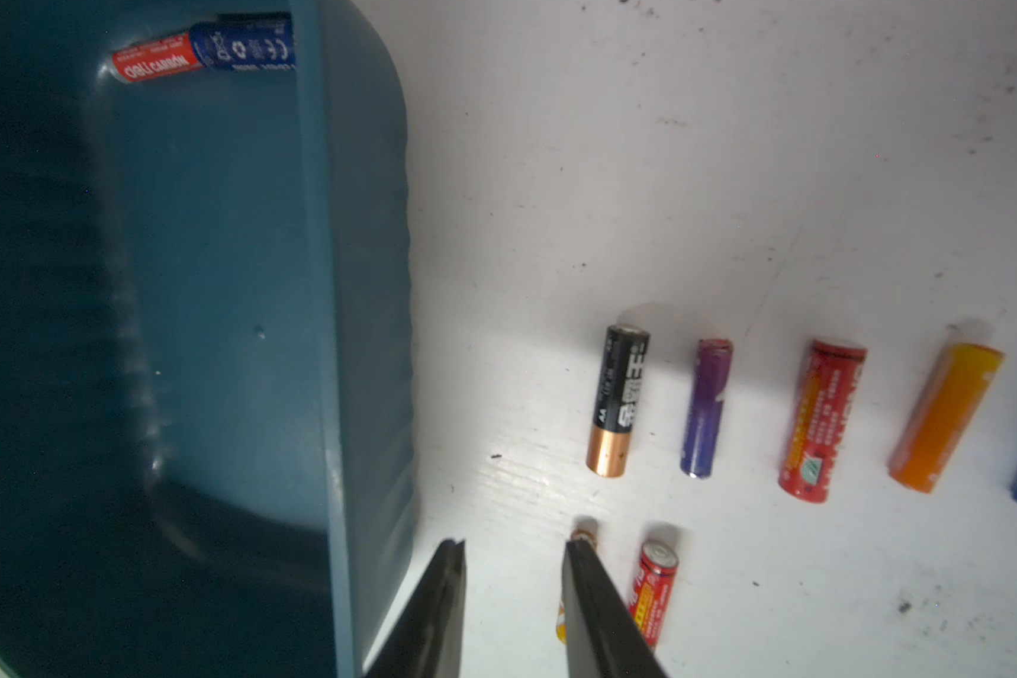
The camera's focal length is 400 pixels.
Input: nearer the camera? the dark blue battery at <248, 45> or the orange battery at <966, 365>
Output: The orange battery
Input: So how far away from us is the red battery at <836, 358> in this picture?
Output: Approximately 11.4 cm
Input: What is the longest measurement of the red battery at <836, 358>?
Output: Approximately 4.7 cm
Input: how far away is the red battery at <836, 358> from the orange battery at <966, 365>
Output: Approximately 3.4 cm
